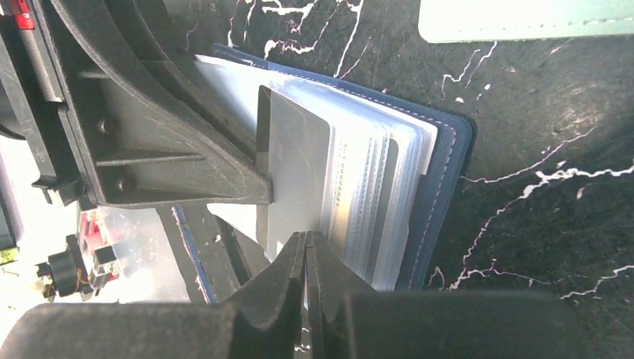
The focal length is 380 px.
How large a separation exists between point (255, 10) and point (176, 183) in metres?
0.092

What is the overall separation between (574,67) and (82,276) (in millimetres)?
1052

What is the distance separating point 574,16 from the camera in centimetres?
8.6

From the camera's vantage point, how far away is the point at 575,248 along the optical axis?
0.330ft

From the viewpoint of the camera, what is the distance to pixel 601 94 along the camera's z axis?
0.089m

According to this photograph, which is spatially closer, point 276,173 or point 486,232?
point 486,232

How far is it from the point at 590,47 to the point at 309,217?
0.332 feet

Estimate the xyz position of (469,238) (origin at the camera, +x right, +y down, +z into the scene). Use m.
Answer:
(0.050, 0.019, 0.124)

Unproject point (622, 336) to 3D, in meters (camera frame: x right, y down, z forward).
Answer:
(0.078, 0.040, 0.097)

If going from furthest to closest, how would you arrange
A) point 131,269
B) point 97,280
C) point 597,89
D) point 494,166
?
point 97,280
point 131,269
point 494,166
point 597,89

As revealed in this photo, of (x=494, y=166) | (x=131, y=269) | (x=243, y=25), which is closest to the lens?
(x=494, y=166)

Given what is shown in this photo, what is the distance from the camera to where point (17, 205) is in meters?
1.782

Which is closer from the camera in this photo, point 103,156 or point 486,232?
point 486,232

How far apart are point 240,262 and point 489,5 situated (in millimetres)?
230

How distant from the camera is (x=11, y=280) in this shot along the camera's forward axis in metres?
0.871

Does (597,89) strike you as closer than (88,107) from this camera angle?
Yes

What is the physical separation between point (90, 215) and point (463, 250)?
2.583 feet

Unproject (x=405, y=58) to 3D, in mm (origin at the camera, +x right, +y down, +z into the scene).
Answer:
(29, -40, 128)

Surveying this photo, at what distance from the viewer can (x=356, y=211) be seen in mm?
129

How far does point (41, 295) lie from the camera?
88.7 centimetres

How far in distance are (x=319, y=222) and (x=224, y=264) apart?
177 millimetres

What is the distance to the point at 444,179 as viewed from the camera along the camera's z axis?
0.404ft

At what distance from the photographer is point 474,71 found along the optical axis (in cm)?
11.1
